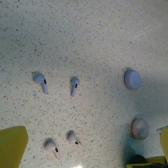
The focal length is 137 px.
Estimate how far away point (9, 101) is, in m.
0.191
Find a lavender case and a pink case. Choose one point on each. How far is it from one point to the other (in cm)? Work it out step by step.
Lavender case: pixel (132, 79), depth: about 32.4 cm
Pink case: pixel (140, 128), depth: about 31.4 cm
Offset across the image: about 11.5 cm
Depth offset = 32.4 - 31.4 = 1.0 cm
Distance = sqrt(offset across the image^2 + depth offset^2) = sqrt(11.5^2 + 1.0^2) = 11.5 cm
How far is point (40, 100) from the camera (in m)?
0.216
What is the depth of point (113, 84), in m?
0.313
